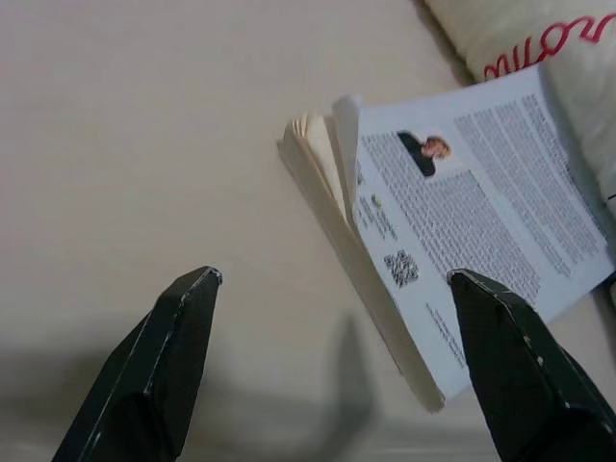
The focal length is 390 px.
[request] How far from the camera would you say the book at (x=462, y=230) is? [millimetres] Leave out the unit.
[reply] 196
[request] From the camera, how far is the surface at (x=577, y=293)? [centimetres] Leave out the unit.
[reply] 21.7
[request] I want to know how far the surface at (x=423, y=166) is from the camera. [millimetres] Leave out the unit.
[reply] 207
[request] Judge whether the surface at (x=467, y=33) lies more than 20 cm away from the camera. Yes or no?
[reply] Yes
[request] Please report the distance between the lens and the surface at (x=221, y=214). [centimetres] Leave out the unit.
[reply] 16.4
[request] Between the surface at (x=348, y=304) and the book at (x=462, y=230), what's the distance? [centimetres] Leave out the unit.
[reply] 7.6
